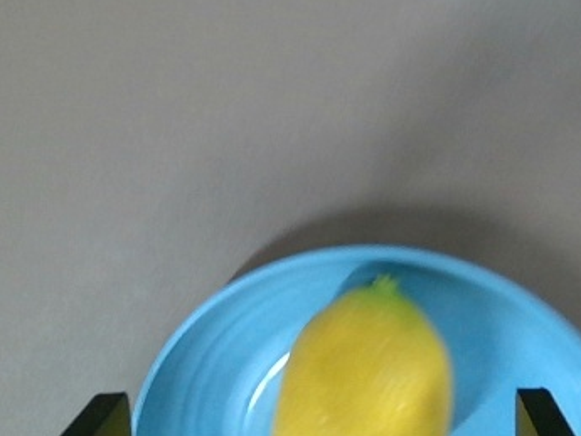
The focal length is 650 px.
Determine whether the lemon at 366,403 lies to the right or left of the gripper in image coordinates.
A. right B. left
-> A.
In the direction the gripper is pointing, would moving 4.5in leave the fingertips short of the lemon at 366,403?
A. Yes B. No
-> B.
gripper needs to close in on the lemon at 366,403 — up or down in the frame?
A. down B. up
-> A.
